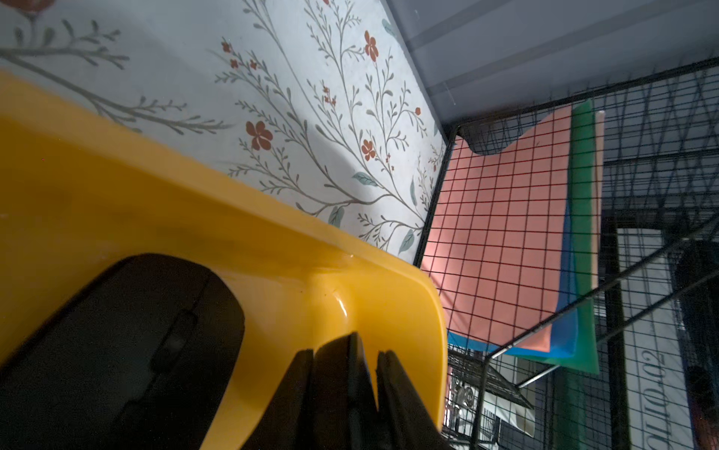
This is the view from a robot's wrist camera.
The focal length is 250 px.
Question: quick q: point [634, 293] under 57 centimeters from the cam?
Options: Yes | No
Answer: Yes

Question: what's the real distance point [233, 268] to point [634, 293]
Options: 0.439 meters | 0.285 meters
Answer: 0.439 meters

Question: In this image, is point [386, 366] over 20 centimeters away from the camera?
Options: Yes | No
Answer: No

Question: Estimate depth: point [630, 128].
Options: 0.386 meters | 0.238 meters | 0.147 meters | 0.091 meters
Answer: 0.238 meters

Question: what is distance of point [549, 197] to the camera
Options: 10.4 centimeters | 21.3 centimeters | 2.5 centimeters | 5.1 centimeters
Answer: 21.3 centimeters

